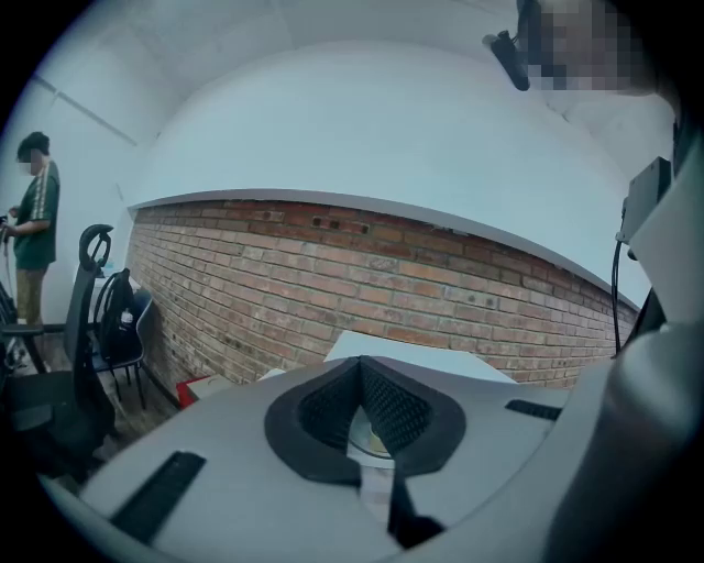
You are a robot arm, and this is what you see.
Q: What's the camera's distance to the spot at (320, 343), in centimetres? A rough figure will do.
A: 60 cm from the camera.
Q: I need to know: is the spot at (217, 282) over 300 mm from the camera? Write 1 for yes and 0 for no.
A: 1
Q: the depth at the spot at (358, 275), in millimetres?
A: 608 mm or so.
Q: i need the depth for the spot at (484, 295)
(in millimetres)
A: 549 mm from the camera.
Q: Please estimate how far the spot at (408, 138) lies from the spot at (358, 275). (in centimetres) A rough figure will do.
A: Straight line: 56 cm.
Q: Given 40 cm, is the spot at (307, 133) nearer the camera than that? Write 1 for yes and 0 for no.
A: 0
